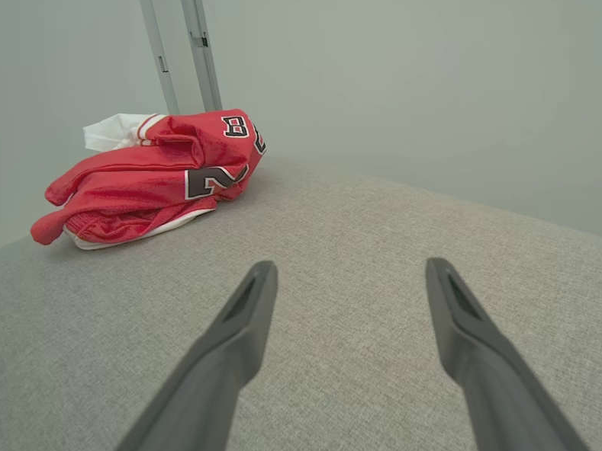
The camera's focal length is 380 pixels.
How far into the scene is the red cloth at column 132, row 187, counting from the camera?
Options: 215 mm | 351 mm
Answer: 351 mm
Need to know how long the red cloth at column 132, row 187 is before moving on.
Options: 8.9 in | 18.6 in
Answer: 8.9 in
